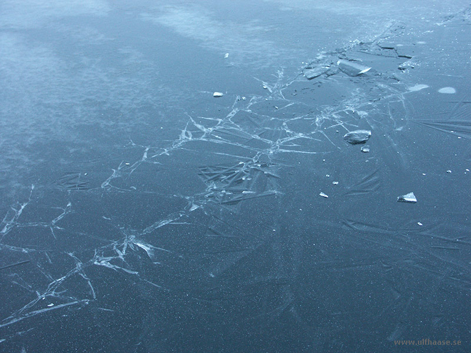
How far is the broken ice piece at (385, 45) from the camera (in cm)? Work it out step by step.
Edge pixels: (377, 45), (395, 46)
True span ≈ 28.4 cm
Span in pixels = √((395 − 377)² + (46 − 45)²) = 18 px
Focal length ≈ 370 px
Depth = focal length × true span ÷ span in pixels = 370 × 28.4 ÷ 18 = 583.8 cm
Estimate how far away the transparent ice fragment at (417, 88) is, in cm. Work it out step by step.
Edge pixels: (409, 91), (427, 85)
True span ≈ 26.8 cm
Span in pixels = √((427 − 409)² + (91 − 85)²) = 19 px
Depth = focal length × true span ÷ span in pixels = 370 × 26.8 ÷ 19 = 521.9 cm
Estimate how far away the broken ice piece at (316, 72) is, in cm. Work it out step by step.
Edge pixels: (304, 74), (329, 68)
True span ≈ 38.3 cm
Span in pixels = √((329 − 304)² + (74 − 68)²) = 26 px
Depth = focal length × true span ÷ span in pixels = 370 × 38.3 ÷ 26 = 545.0 cm
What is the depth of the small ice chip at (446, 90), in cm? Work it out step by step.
Edge pixels: (438, 90), (455, 90)
True span ≈ 23.3 cm
Span in pixels = 455 − 438 = 17 px
Depth = focal length × true span ÷ span in pixels = 370 × 23.3 ÷ 17 = 507.1 cm
